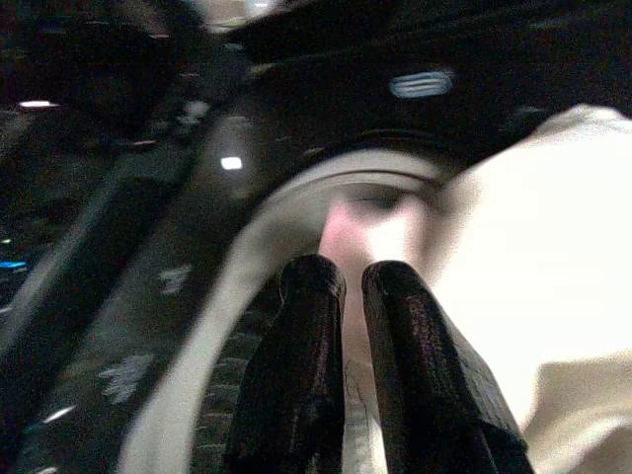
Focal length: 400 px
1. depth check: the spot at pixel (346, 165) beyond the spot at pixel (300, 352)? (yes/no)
yes
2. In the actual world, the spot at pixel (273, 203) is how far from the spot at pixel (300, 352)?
12.9 inches
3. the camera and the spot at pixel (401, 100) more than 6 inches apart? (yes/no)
yes
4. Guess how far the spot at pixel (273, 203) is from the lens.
15.2 inches from the camera.
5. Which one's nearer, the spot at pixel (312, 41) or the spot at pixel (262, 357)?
The spot at pixel (262, 357) is nearer.
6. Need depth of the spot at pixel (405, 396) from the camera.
2.4 inches from the camera.
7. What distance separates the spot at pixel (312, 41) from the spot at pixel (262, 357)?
They're about 13.1 inches apart.
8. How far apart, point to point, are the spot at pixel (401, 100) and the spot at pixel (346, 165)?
Approximately 3.0 inches.
